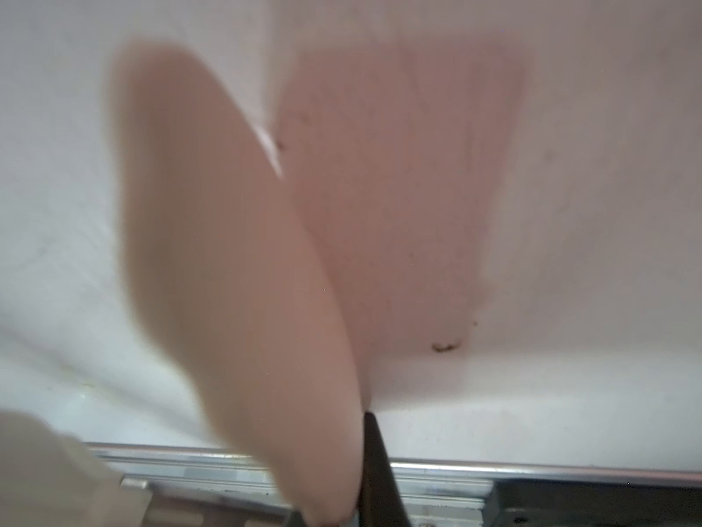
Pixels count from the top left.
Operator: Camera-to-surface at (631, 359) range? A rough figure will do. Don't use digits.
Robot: Three inches.
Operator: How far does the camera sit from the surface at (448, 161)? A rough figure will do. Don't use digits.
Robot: Two inches.
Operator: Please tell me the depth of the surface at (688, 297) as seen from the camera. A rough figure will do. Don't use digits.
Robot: Two inches.
